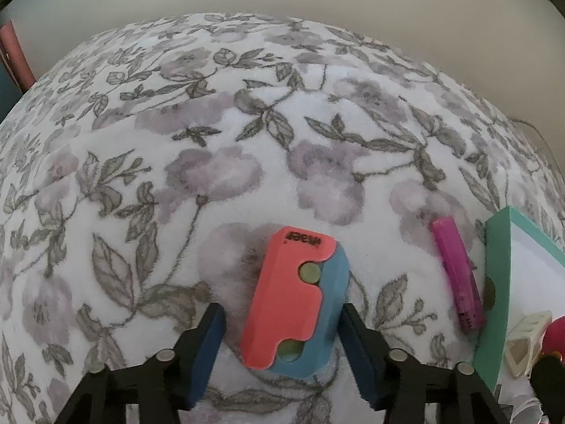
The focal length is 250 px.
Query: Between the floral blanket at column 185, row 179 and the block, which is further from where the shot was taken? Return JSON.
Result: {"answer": "floral blanket"}
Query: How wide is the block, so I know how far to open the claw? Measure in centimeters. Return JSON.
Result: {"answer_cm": 4.2}
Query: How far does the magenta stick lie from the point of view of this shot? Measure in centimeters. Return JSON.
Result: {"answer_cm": 12.8}
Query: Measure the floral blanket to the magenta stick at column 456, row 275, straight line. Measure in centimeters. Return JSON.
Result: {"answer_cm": 19.0}
